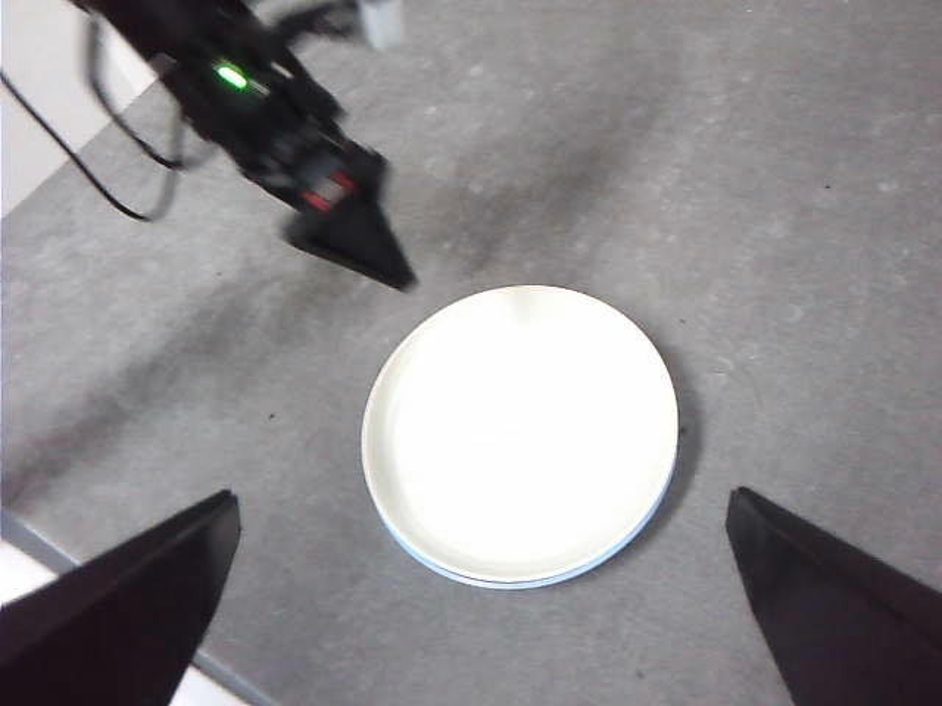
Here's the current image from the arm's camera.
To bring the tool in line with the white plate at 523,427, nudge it right.
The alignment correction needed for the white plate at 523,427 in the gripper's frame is 27 mm to the right and 139 mm down.
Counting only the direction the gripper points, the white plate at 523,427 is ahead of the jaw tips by 295 mm.
